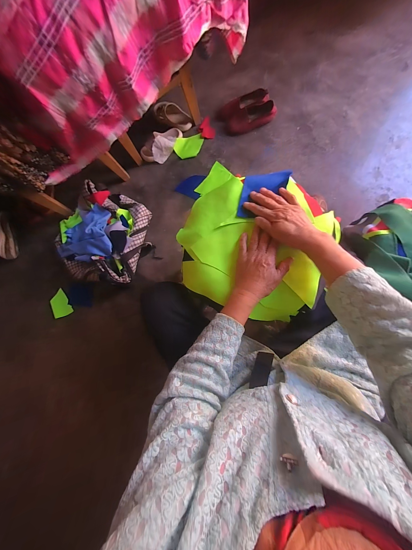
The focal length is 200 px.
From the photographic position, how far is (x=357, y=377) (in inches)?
15.42

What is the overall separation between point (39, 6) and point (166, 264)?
78.8 cm

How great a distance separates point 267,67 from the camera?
0.955 meters

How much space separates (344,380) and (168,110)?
49.75 inches

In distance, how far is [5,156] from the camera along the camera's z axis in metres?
0.625

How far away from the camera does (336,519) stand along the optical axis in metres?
0.154

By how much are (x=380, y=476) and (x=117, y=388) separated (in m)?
1.216

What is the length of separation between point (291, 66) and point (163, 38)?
798 mm

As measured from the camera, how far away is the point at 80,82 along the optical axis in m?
0.535

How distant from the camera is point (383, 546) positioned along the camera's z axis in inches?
5.49

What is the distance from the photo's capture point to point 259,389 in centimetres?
31.1

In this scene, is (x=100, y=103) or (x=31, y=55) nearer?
(x=31, y=55)

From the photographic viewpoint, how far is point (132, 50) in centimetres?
53.7

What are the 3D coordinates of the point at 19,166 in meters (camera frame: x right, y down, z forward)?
(-0.631, -0.366, 0.662)

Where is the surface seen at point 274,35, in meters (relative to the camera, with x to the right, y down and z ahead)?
(0.320, -1.116, 0.913)

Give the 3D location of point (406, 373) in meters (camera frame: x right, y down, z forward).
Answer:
(0.240, 0.118, 0.234)

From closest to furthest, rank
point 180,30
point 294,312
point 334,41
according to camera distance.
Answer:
point 294,312
point 180,30
point 334,41

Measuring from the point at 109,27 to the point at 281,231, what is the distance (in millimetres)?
645

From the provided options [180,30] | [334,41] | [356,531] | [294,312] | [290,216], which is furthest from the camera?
[334,41]

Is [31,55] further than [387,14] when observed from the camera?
No

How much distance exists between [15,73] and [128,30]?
299 millimetres

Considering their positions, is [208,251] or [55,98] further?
[55,98]

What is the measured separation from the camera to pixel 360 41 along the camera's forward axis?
972 millimetres
